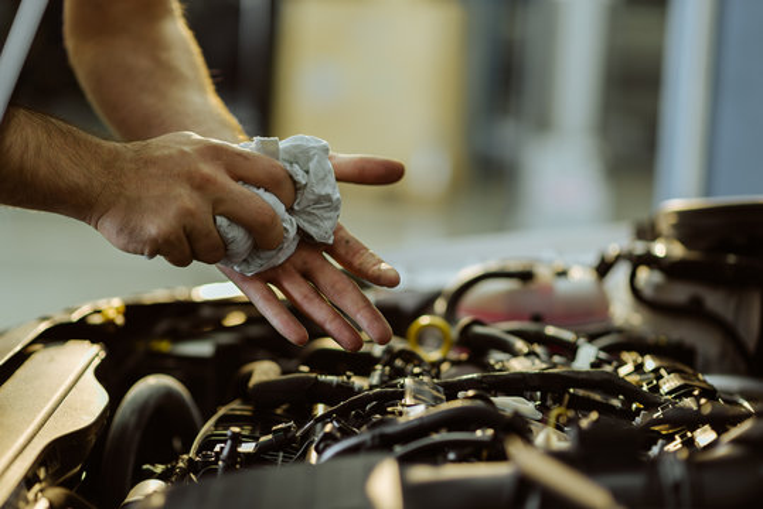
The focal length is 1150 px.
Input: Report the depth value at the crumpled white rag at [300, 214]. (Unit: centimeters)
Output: Roughly 90.2 centimeters from the viewpoint.
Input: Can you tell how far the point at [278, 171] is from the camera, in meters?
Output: That's 0.870 meters.
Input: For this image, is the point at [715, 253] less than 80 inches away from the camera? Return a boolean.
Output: True
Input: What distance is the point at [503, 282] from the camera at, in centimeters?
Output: Looks like 122.7 centimeters.
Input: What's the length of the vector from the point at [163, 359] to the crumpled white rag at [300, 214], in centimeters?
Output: Somewhere around 23.6 centimeters.
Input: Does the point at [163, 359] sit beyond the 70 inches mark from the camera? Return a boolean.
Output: False
